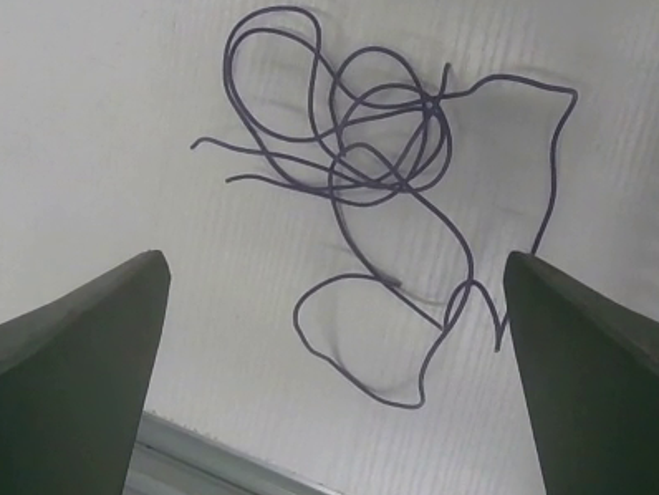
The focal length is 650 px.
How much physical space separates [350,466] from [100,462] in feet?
0.715

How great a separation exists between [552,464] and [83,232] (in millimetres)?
272

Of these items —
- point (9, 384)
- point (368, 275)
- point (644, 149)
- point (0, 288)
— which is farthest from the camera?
point (0, 288)

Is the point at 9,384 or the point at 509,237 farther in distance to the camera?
the point at 509,237

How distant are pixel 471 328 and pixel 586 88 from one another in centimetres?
10.8

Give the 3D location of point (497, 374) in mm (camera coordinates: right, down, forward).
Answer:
(71, 54, 278)

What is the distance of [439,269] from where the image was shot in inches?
10.78

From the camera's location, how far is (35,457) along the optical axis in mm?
90

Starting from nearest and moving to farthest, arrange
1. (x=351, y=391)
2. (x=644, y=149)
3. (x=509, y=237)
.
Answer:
(x=644, y=149)
(x=509, y=237)
(x=351, y=391)

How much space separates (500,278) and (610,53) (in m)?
0.097

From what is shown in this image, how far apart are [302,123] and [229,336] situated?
4.39 inches

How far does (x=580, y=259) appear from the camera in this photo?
0.832 ft

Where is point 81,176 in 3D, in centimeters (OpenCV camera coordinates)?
(-12.4, -3.6, 32.2)

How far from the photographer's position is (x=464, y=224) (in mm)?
265

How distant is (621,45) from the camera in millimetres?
229

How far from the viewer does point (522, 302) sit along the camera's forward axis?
5.49 inches

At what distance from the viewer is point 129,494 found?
367 mm

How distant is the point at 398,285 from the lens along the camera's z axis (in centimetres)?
28.2

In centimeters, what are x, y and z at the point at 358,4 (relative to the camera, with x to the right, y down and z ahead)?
(1.2, -9.9, 25.5)

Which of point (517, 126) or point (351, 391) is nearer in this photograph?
point (517, 126)

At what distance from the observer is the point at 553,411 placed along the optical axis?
120 mm

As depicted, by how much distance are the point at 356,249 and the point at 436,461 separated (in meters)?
0.104

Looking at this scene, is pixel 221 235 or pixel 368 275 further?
pixel 221 235
